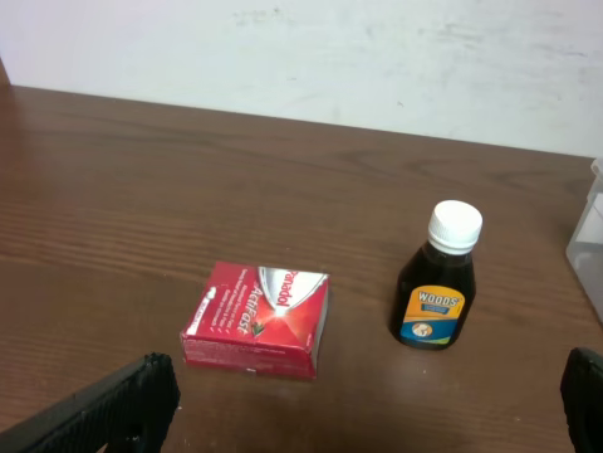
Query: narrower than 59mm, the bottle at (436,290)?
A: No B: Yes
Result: B
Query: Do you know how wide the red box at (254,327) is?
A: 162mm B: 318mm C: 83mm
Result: C
